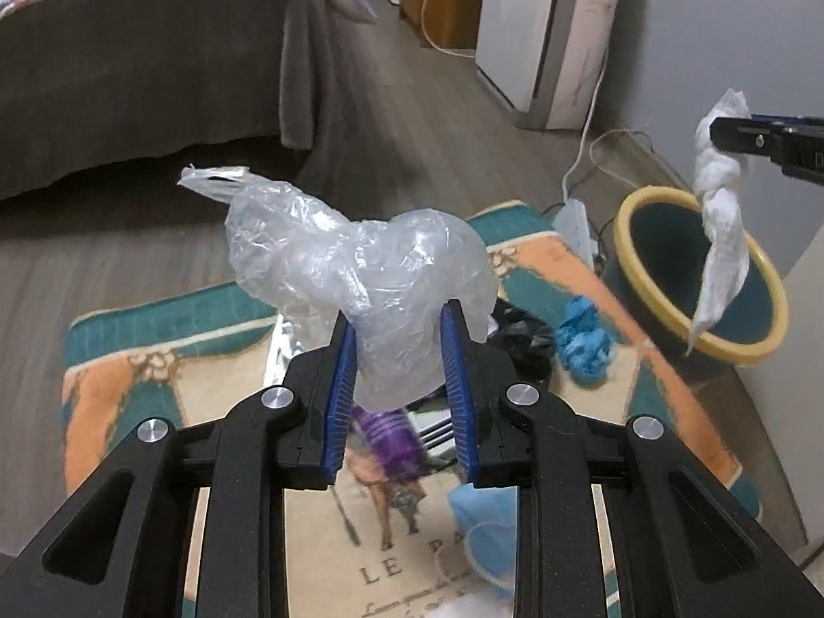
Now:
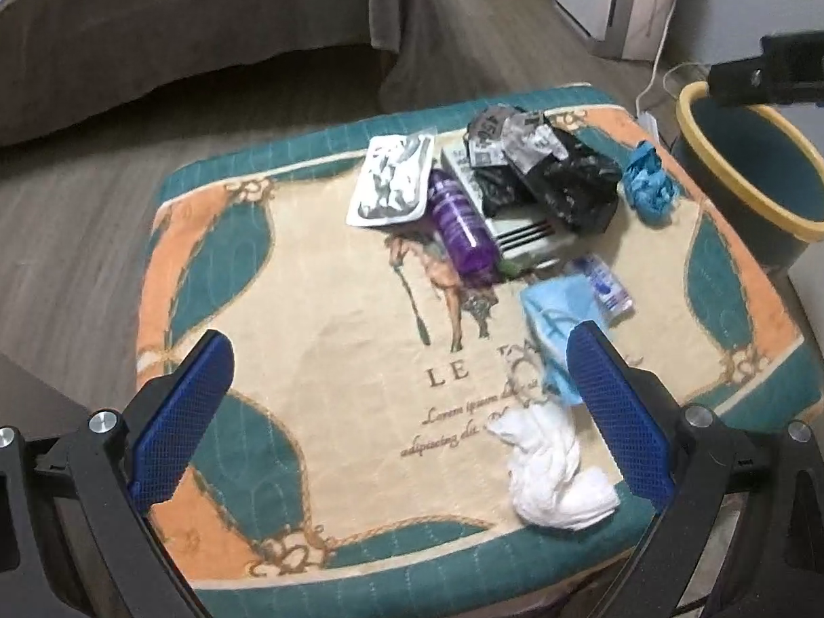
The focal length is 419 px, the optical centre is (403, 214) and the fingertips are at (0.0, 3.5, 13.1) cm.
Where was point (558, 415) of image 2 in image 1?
[493, 603]
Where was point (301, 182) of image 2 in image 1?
[208, 358]
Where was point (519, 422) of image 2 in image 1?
[455, 611]
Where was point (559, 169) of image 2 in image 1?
[486, 346]
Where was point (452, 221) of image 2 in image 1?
[374, 422]
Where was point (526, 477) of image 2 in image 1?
out of view
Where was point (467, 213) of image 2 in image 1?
[389, 413]
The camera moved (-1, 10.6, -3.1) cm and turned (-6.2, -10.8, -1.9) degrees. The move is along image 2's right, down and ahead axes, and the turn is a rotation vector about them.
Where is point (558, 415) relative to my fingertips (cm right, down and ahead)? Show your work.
Same point in image 1: (493, 603)
Lens distortion: too large to triangulate
Depth by eye ~ 21.6 cm
Right of the camera ~ 9.2 cm
Down from the camera ~ 11.9 cm
From the fingertips = (right, down, depth) - fingertips = (9.2, 11.9, 21.6) - (0.0, 3.5, 13.1) = (9.2, 8.4, 8.5) cm
Would the fingertips close on that exact spot? no
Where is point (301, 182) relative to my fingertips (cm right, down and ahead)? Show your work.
Same point in image 1: (208, 358)
Lens distortion: too large to triangulate
Depth by eye ~ 36.4 cm
Right of the camera ~ -9.0 cm
Down from the camera ~ -2.9 cm
From the fingertips = (right, down, depth) - fingertips = (-9.0, -2.9, 36.4) - (0.0, 3.5, 13.1) = (-9.0, -6.4, 23.3) cm
Would the fingertips close on that exact spot? no
